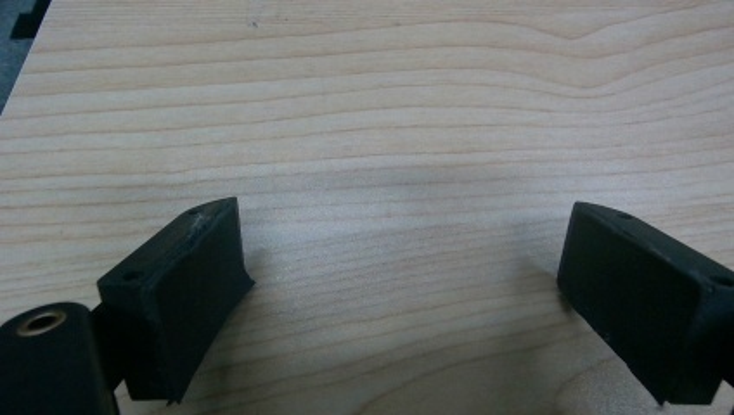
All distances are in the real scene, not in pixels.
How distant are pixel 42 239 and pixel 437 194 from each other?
0.373 feet

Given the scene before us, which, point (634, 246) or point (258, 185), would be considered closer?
point (634, 246)

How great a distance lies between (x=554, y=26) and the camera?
0.475ft

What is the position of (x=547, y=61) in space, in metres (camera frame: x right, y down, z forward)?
(0.066, -0.054, 0.137)

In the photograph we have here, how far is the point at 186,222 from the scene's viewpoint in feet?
0.250

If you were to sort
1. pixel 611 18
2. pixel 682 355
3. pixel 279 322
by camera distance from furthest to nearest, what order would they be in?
pixel 611 18, pixel 279 322, pixel 682 355

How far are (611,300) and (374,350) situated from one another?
53 millimetres

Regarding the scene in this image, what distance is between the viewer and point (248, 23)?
0.143m

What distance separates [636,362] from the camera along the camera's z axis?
0.067 meters

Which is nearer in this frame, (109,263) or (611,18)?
(109,263)

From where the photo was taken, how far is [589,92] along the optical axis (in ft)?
0.428

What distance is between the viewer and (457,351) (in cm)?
9.3

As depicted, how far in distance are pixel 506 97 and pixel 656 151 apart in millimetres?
50

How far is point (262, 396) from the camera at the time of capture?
8.9cm

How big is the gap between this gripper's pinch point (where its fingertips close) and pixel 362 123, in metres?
0.038

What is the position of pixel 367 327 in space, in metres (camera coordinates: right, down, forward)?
(0.000, 0.031, 0.096)

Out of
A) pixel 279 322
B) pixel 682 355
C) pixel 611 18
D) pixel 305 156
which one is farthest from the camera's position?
pixel 611 18

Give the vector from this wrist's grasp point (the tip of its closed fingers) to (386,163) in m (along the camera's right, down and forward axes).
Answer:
(-0.003, -0.021, 0.004)

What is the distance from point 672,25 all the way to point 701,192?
77 mm

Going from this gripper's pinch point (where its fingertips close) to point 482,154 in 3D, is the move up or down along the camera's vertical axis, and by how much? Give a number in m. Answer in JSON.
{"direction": "up", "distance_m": 0.024}

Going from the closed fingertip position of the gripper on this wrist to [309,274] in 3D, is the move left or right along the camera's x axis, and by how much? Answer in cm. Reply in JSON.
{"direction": "left", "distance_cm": 2.5}

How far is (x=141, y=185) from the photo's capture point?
113 mm

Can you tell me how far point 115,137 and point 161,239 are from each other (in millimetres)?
72

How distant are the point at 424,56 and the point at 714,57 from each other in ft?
0.349

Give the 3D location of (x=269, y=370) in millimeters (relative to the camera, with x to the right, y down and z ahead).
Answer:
(-24, 40, 91)

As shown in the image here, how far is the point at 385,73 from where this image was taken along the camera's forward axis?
0.133 meters

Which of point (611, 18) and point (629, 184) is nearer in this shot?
point (629, 184)
